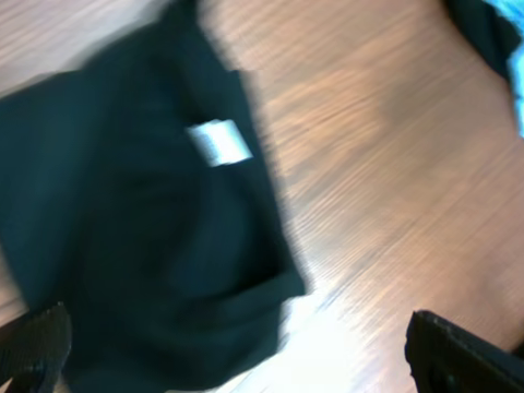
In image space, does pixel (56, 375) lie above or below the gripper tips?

Below

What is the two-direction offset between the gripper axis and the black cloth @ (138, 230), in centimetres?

left: 7.6; down: 6.8

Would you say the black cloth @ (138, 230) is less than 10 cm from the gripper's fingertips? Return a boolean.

False

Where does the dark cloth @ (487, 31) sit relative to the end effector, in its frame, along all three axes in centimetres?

right: 21.8; up: 6.8; forward: 27.3

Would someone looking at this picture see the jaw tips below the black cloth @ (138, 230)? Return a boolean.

True

